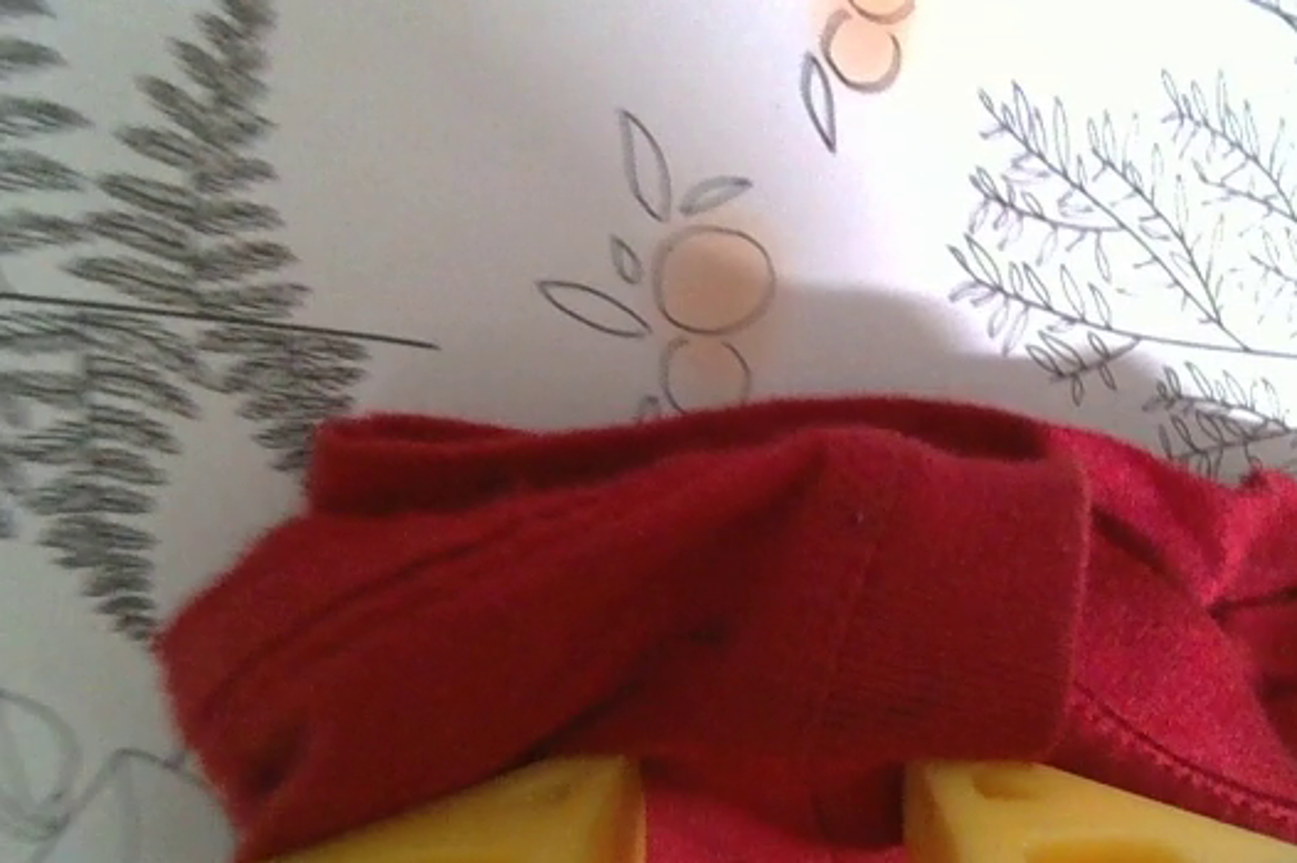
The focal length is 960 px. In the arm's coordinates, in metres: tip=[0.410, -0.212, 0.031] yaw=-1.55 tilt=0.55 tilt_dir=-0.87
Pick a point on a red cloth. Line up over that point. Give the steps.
Red cloth: pixel (787, 600)
Going straight down, the gripper lands at: (773, 782)
Error right in the picture ≈ -0.002 m
Error up in the picture ≈ 0.020 m
Picture right, in the arm's axes = (cos(yaw), sin(yaw)) = (cos(-1.55), sin(-1.55)) = (0.021, -1.000)
Picture up, in the arm's axes = (-sin(yaw), cos(yaw)) = (1.000, 0.021)
Move = error right * picture right + error up * picture up = -0.002 * (0.021, -1.000) + 0.020 * (1.000, 0.021) = (0.020, 0.002) m
New position = tip + move = (0.410, -0.212) + (0.020, 0.002) = (0.430, -0.210) m
Length of the move = sqrt(0.020^2 + 0.002^2) = 0.02010 m
Lined up before the move (within 0.02 m)? 0.02010 >= 0.02, so no
